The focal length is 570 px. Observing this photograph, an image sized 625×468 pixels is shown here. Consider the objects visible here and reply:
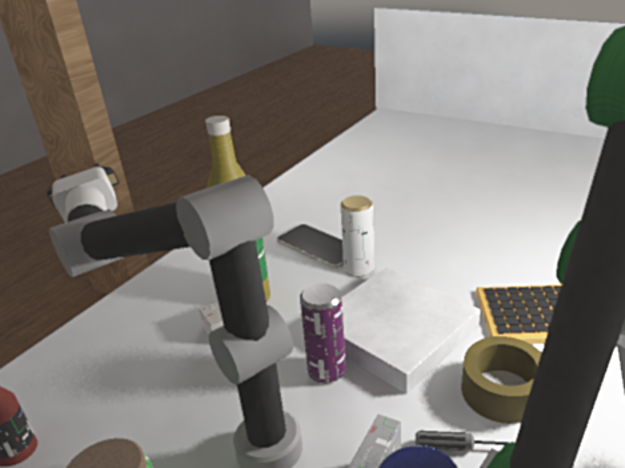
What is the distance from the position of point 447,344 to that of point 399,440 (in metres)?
0.195

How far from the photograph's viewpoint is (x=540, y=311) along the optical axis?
82.8 cm

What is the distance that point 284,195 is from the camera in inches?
49.78

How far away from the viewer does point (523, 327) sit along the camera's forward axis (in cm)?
79.6

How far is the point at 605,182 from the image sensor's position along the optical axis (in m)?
0.292

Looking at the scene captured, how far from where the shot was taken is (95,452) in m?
0.522

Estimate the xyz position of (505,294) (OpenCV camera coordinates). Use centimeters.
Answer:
(30.9, 9.5, 87.0)

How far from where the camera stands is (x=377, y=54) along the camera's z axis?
1.665m

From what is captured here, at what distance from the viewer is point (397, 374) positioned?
2.381 feet

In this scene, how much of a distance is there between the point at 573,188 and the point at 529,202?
4.95 inches

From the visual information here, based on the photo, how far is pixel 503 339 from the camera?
2.407 feet

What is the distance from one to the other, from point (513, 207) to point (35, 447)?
3.011 ft

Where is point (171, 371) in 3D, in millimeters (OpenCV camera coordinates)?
(-193, 192, 811)
